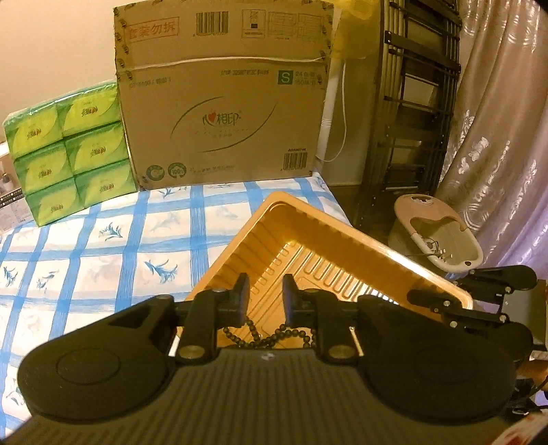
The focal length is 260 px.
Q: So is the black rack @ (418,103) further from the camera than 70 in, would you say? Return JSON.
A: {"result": false}
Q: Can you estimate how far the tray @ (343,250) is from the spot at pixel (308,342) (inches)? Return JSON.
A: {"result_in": 4.6}
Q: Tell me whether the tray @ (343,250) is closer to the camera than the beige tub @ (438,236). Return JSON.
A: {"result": true}
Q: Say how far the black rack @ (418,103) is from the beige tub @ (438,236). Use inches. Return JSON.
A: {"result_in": 23.8}
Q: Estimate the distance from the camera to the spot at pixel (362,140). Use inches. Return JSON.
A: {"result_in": 45.7}
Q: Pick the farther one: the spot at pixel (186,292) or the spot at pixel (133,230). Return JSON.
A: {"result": "spot at pixel (133,230)"}
